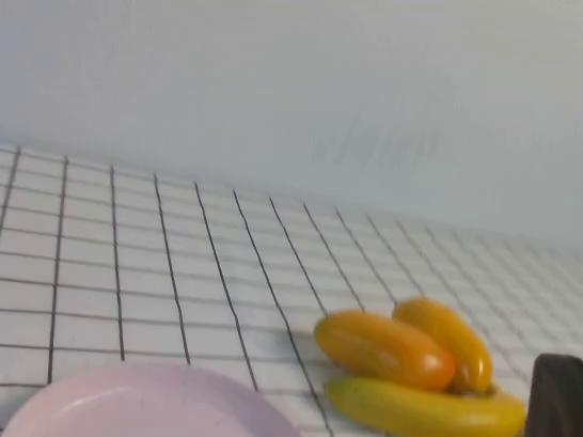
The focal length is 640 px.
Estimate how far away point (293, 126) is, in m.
0.784
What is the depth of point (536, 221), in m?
0.994
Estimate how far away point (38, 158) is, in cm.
70.5
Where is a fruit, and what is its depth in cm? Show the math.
Pixel: (376, 346)
Endpoints: (313, 331), (454, 366)
Apparent span = √((454 - 313)² + (366 - 331)²) = 145 px
True span ≈ 11.9 cm
Distance from the camera = focal length · true span / apparent span = 640 · 11.9 / 145 = 52.5 cm
